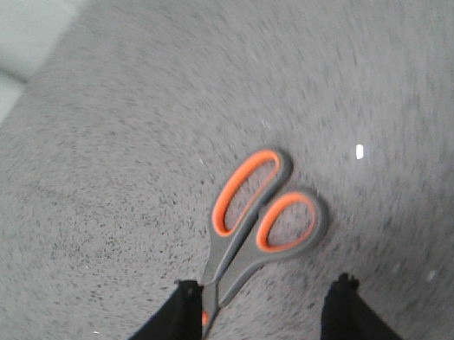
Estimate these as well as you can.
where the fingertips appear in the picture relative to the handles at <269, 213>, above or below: below
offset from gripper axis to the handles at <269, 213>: right 1 cm; down 3 cm
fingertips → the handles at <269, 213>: 15 cm
